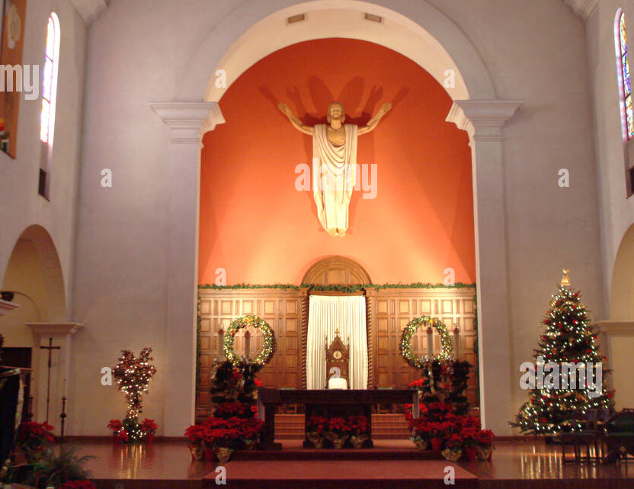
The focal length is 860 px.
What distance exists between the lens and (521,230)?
65.3 ft

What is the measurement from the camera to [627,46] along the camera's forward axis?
17.9m

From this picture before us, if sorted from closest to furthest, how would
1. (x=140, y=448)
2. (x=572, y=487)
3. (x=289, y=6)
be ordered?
(x=572, y=487), (x=140, y=448), (x=289, y=6)

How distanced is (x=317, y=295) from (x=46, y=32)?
30.8 ft

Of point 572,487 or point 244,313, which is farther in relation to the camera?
point 244,313

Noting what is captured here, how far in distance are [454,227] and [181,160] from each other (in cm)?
807

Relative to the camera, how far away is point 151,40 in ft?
68.5

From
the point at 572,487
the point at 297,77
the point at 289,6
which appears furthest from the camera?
the point at 297,77

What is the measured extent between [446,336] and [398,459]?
7697mm

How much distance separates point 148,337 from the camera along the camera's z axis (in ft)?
64.7

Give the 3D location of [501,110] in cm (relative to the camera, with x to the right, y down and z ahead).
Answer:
(435, -314, 2012)

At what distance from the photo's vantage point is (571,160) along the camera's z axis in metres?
20.2

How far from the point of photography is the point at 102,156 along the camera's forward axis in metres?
20.4

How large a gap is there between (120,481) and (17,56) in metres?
8.63

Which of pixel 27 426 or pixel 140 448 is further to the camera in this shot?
pixel 140 448

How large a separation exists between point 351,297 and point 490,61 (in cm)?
705

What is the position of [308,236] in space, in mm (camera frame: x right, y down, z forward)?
(-221, -216, 24127)

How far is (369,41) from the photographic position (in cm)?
2416

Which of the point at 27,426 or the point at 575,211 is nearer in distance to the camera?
the point at 27,426

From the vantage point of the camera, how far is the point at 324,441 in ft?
52.7

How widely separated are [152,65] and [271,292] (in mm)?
6568

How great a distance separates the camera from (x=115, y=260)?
20.0 meters

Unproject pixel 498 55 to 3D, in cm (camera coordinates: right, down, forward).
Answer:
(439, -457, 2062)
